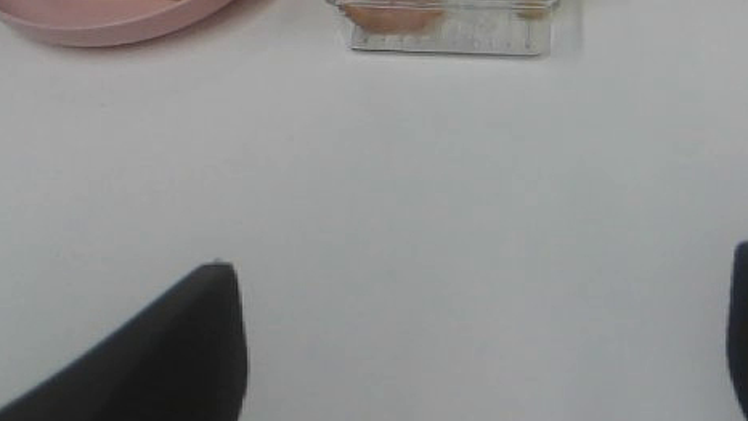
Would the part of the plate seen at (121, 15) be in the half of this photo touching the neighbouring image if the neighbour went on the left?
A. yes B. no
-> A. yes
With the camera held level facing south, which way from centre lies the plate seen at (121, 15), east or west?
A. west B. east
-> B. east
